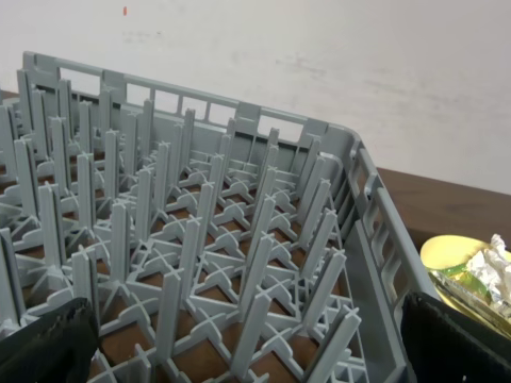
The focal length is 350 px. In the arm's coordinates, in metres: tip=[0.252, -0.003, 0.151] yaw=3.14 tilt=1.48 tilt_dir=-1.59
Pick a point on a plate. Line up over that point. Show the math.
Plate: pixel (448, 250)
Spot straight below the gripper: below the picture
Gap right in the picture ~ 0.286 m
Gap up in the picture ~ 0.255 m
Picture right, in the arm's axes = (cos(yaw), sin(yaw)) = (cos(3.14), sin(3.14)) = (-1.000, 0.002)
Picture up, in the arm's axes = (-sin(yaw), cos(yaw)) = (-0.002, -1.000)
Move = gap right * picture right + gap up * picture up = 0.286 * (-1.000, 0.002) + 0.255 * (-0.002, -1.000) = (-0.287, -0.254) m
Goal = tip + move = (0.252, -0.003) + (-0.287, -0.254) = (-0.035, -0.257) m
Length of the move = sqrt((-0.287)**2 + (-0.254)**2) = 0.383 m
Lined up already (within 0.02 m)? 0.383 >= 0.02, so no
